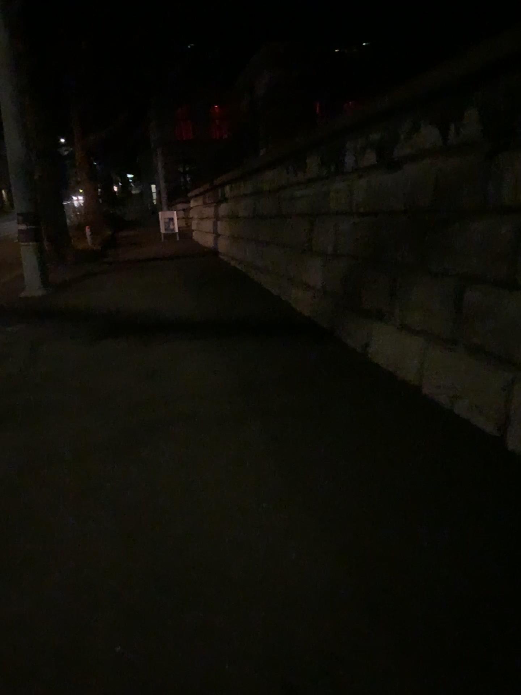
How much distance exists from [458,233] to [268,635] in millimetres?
2967

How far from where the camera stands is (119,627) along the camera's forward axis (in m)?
2.17

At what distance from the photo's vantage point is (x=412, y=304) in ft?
15.4

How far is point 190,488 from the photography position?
3229mm

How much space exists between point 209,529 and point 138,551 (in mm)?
346

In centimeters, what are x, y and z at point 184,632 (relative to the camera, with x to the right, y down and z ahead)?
(-27, 107, 212)

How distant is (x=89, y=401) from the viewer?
190 inches

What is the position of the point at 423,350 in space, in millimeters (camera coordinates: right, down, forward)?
(1277, 81, 4500)

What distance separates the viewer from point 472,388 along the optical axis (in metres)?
3.84

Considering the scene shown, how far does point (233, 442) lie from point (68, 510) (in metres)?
1.15

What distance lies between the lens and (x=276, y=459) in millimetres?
3520

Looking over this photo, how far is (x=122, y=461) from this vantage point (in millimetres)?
3645

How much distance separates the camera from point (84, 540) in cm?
278

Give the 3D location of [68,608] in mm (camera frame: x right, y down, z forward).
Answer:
(-765, 1071, 2307)

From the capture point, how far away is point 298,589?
2301 mm
